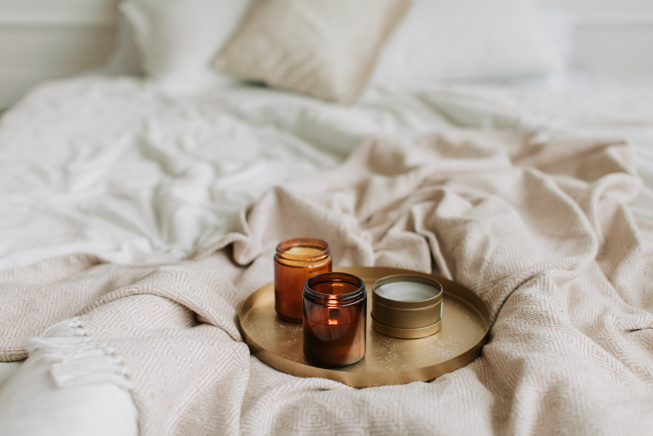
A gripper closing on the amber glass candle jar near (x=334, y=319) needs an opening of about 6.9 cm.
In reality, the gold metal candle tin near (x=407, y=306) is 8.4 cm wide.
The longest measurement of the amber glass candle jar near (x=334, y=319) is around 10.4 cm.
In real life, the gold round tray near (x=379, y=347) is about 28.5 cm long.
